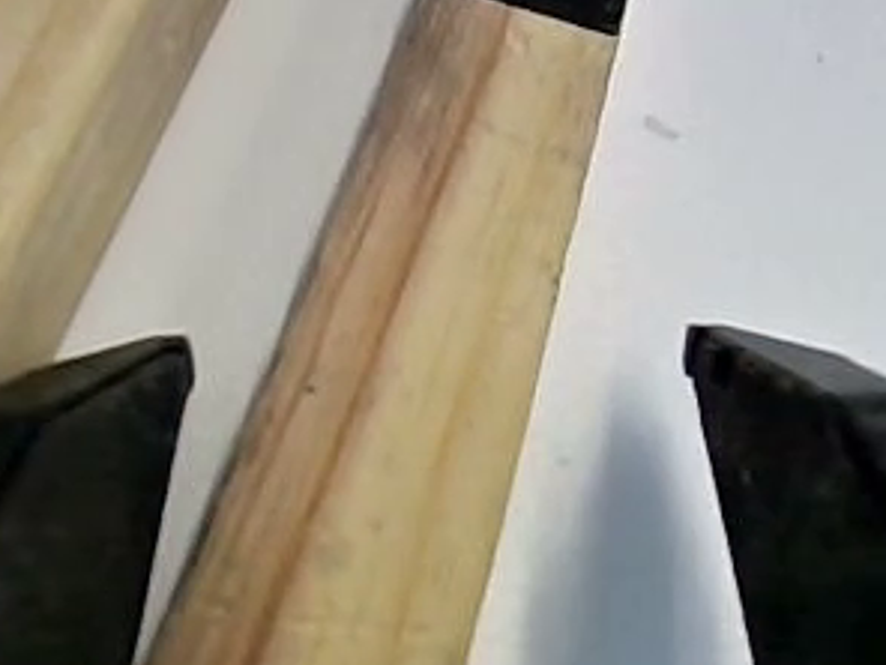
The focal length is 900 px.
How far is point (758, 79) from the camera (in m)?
0.13
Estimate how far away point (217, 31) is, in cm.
12.4
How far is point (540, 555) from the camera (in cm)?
10.2
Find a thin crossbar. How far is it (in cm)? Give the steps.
Pixel: (420, 333)
Endpoints: (260, 385), (512, 472)
Size in pixels = sqrt((512 - 260)**2 + (472 - 385)**2) = 267 px
Real size ~ 2.8 cm
Distance = focal length * real size / size in pixels = 900 * 2.8 / 267 = 9.4 cm
